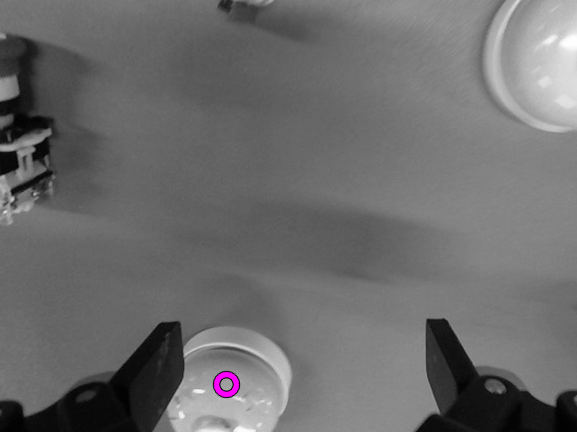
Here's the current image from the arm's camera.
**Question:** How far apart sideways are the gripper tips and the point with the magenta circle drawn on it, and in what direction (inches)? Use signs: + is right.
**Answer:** -1.5

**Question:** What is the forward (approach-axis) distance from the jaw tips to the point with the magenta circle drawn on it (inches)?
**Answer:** 1.1

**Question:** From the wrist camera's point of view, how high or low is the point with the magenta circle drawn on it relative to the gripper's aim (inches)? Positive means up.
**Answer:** -1.7

